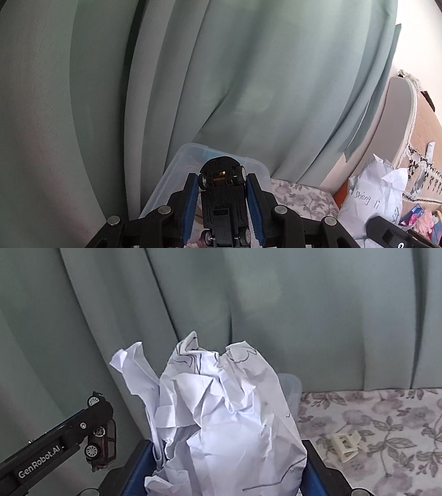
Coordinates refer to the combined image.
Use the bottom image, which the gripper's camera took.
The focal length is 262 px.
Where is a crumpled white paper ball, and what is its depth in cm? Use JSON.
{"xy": [225, 449], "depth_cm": 9.1}
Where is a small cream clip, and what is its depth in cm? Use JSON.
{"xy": [344, 444], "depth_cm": 42.6}
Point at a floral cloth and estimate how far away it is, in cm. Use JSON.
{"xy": [408, 457], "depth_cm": 34.8}
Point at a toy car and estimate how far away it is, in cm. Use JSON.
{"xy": [100, 444], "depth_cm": 19.3}
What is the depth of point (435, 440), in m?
0.341
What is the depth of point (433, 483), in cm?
28.4
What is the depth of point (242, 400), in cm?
9.9
